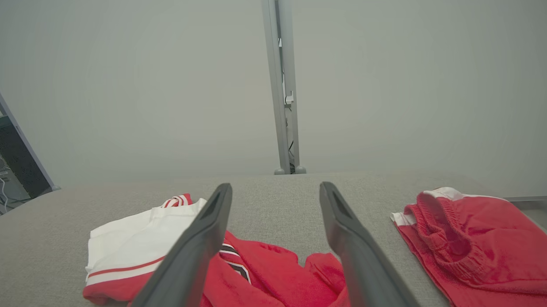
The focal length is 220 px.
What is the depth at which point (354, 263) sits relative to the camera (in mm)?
66

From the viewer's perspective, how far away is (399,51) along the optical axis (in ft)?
2.049

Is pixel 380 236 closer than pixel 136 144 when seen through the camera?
Yes

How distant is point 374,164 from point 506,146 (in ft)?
1.377

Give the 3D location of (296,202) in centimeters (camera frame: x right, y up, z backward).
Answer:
(3.9, -8.4, -36.7)

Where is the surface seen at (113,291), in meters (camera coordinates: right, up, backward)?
(-0.163, -0.140, -0.205)

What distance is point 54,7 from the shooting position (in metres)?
0.639

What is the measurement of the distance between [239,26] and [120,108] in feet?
1.592

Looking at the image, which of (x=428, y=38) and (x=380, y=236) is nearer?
(x=380, y=236)

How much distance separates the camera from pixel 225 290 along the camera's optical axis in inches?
7.17

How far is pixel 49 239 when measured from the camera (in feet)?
1.121

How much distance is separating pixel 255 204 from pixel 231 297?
20.2 centimetres

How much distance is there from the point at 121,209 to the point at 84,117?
58.1cm

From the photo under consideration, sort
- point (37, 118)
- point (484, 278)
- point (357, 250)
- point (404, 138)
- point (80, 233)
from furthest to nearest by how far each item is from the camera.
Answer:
point (37, 118), point (404, 138), point (80, 233), point (484, 278), point (357, 250)

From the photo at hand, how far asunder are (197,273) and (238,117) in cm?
69.6

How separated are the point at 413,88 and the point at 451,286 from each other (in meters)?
0.611

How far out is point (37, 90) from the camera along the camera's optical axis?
73.7 centimetres

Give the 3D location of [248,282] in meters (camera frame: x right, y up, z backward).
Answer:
(-0.023, -0.116, -0.187)

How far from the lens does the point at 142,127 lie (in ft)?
2.534

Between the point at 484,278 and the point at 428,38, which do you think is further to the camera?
the point at 428,38

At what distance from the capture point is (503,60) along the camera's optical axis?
0.600m

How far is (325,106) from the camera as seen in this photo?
0.705 m

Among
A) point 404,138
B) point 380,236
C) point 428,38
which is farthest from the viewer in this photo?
point 404,138
